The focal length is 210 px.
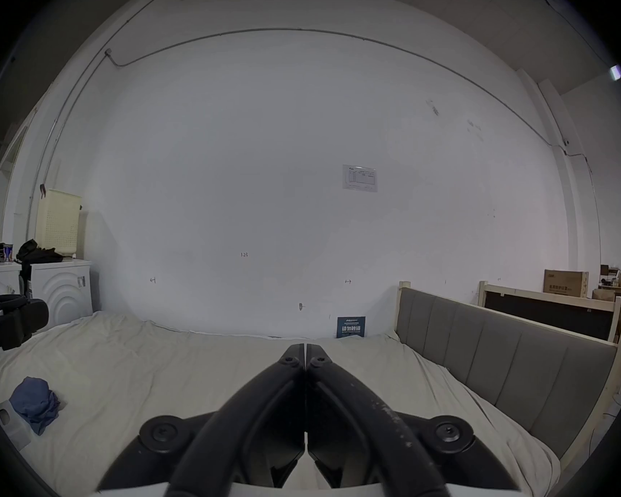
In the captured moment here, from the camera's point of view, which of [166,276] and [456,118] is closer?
[166,276]

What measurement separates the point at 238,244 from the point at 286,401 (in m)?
1.155

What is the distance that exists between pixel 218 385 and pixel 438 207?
5.314 feet

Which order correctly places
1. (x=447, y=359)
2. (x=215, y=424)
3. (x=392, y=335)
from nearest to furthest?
(x=215, y=424) → (x=447, y=359) → (x=392, y=335)

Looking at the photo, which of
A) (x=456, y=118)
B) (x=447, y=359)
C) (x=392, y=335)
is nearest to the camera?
(x=447, y=359)

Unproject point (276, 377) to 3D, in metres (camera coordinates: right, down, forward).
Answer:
(-0.014, 0.053, 0.073)

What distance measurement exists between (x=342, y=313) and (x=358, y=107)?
4.678 feet

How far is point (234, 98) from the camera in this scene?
1173 mm

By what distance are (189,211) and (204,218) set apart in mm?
120

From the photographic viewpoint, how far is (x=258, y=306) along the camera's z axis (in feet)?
3.721

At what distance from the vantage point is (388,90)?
128.6 cm

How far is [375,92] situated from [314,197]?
1057 mm

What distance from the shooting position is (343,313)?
3.864ft

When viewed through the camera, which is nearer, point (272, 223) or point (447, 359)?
point (447, 359)

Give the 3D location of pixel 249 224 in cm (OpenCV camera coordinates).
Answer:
(-35.2, -14.1, 115.5)

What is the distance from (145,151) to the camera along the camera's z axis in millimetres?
1099

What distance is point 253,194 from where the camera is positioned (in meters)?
1.165

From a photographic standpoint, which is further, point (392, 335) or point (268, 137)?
point (268, 137)

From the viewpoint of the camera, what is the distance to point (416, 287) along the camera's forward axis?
1.230 m

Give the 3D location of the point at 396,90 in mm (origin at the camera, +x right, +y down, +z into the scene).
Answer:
(712, -1325, 1294)

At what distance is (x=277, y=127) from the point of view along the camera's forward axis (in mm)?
1193

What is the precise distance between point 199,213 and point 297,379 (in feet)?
4.187

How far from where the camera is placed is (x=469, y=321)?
54.7cm
